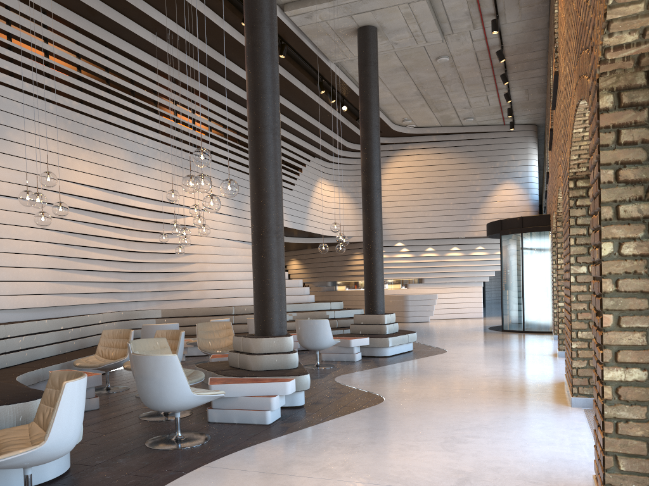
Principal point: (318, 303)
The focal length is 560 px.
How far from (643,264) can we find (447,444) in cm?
213

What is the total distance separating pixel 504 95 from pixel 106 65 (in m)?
9.76

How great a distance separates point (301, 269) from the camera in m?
21.8

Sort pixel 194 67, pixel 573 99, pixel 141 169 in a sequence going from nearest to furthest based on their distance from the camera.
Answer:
pixel 573 99
pixel 141 169
pixel 194 67

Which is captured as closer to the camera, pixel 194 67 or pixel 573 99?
pixel 573 99

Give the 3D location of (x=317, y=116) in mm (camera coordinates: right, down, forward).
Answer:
(-21, -4954, 14810)

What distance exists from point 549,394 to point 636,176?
387cm

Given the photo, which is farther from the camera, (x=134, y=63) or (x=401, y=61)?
(x=401, y=61)

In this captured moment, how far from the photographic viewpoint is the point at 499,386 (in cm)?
658

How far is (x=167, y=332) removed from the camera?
280 inches

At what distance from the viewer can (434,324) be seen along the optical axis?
16.9 metres

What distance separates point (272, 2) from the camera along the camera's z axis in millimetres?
6226

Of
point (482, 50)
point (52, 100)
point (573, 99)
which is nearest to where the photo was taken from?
point (573, 99)

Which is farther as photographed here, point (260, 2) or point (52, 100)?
point (52, 100)

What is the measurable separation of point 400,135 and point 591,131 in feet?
50.0

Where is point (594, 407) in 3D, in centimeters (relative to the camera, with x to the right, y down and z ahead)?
(155, 59, 314)

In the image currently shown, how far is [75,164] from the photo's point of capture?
8.17 metres

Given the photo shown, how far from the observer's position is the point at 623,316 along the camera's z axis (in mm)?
2723

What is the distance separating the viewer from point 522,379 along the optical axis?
705 centimetres

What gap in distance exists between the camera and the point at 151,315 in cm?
1081

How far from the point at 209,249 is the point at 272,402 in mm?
6828

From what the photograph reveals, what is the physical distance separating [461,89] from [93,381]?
469 inches

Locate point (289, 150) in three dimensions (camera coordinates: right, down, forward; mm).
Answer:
(-777, -4228, 15476)
